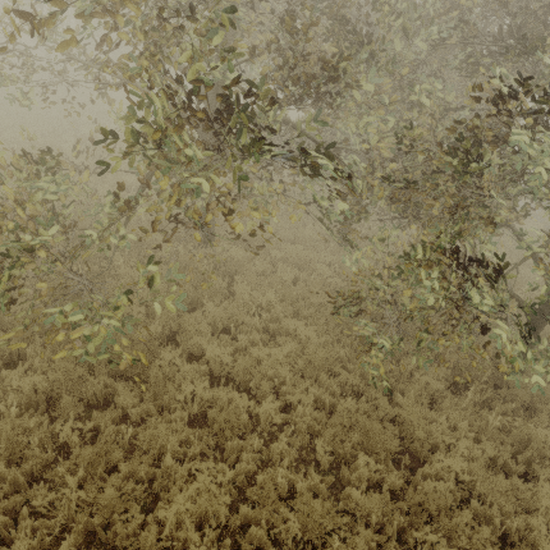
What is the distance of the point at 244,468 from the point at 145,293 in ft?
12.7

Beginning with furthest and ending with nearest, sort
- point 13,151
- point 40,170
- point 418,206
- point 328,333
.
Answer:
point 328,333, point 418,206, point 40,170, point 13,151

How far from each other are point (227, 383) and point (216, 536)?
8.23 feet

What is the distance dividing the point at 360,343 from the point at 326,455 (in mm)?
2678

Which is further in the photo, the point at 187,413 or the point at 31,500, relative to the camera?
the point at 187,413

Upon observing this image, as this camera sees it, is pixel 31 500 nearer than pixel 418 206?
Yes

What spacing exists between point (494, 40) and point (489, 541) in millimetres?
7767

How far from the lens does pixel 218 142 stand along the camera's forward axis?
4560 mm

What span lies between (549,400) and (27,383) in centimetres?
871

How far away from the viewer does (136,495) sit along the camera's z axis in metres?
5.50

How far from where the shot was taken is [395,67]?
576 centimetres

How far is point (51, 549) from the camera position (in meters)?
4.85

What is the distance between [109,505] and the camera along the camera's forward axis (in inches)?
198

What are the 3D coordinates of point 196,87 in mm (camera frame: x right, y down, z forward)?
(-637, -1540, 3328)

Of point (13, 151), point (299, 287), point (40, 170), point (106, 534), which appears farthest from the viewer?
point (299, 287)

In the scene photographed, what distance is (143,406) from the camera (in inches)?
246

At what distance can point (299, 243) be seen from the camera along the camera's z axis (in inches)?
457

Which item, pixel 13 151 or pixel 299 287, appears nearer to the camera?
pixel 13 151

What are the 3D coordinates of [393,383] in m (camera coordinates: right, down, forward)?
(2.23, 2.01, 7.65)

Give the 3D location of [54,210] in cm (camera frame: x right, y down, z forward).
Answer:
(-361, -108, 697)

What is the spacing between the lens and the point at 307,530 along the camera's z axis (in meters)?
5.16

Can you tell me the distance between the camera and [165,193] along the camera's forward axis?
3919mm

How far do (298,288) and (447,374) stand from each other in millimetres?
3620
